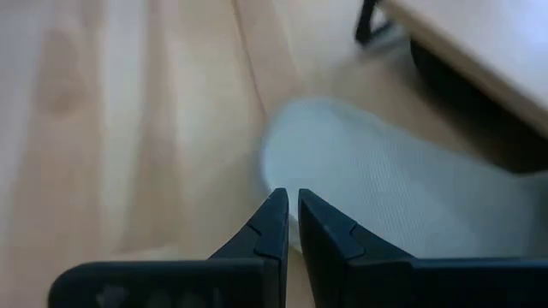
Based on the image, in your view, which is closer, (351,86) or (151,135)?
(151,135)

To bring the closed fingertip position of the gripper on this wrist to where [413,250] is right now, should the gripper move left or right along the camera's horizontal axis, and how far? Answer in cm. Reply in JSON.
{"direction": "right", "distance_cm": 6.0}

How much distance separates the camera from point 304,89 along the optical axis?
0.622ft

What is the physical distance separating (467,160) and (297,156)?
0.329ft

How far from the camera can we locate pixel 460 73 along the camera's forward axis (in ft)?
0.484

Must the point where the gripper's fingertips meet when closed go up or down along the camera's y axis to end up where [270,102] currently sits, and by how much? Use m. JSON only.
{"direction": "up", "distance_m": 0.051}

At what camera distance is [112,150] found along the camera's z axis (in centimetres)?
16.0

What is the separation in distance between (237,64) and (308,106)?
60 millimetres

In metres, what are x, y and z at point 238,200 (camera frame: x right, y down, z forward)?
(-0.019, 0.027, 0.152)

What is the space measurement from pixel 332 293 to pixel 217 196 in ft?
0.316

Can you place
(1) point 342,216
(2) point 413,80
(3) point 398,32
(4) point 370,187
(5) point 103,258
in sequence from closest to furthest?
(1) point 342,216, (5) point 103,258, (4) point 370,187, (2) point 413,80, (3) point 398,32

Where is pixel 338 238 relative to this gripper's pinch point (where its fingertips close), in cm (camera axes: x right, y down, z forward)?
(0.5, 0.2, -4.3)

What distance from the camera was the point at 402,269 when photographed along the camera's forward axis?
0.122 feet

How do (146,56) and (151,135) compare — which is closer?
(151,135)

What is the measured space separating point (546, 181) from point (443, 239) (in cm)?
7.1

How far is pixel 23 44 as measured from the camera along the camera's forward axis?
0.628 ft

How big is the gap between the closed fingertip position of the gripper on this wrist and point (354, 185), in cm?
5.9

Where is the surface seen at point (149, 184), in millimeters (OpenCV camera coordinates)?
(-68, 18, 152)

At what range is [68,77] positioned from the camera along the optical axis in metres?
0.181

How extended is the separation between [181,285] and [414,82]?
211 millimetres

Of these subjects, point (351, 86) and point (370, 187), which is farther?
point (351, 86)

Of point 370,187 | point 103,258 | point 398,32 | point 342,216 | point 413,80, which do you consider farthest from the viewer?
point 398,32

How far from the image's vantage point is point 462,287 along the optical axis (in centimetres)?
3.5

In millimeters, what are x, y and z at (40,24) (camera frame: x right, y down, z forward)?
(-169, -93, 201)

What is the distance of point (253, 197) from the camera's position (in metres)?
0.153

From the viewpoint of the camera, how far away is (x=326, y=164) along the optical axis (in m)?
0.162
